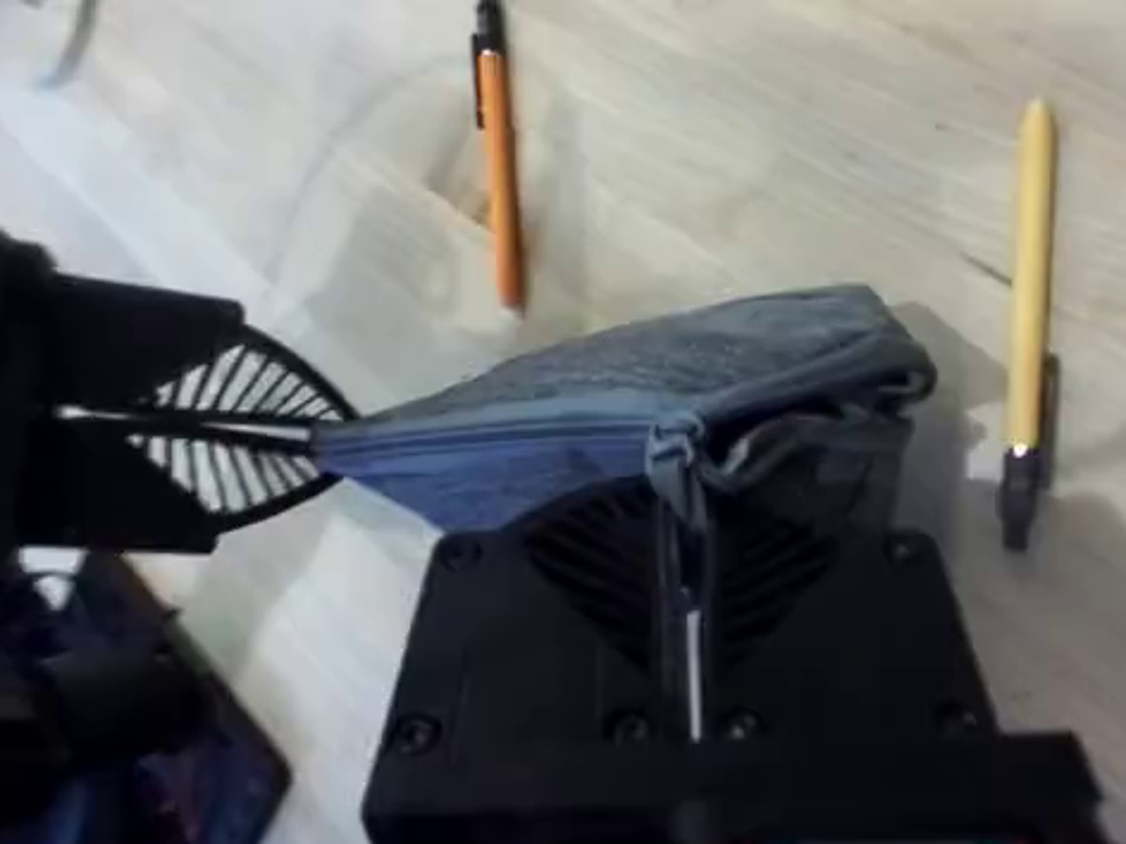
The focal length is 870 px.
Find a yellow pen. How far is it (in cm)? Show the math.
Position in the image: (1026, 313)
Edge pixels: (1021, 549), (1048, 100)
Size in pixels = sqrt((1048 - 1021)**2 + (549 - 100)**2) = 450 px
True size ~ 14.6 cm
Depth = focal length * true size / size in pixels = 870 * 14.6 / 450 = 28.2 cm
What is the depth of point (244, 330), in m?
0.301
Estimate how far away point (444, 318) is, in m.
0.404
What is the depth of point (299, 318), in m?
0.450
